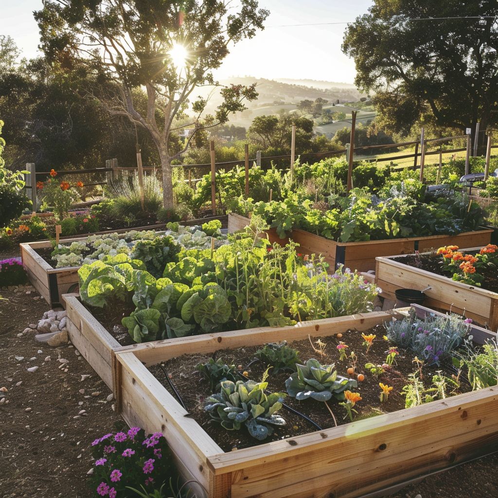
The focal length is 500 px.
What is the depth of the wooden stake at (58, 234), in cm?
527.9
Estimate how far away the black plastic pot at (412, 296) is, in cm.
427.3
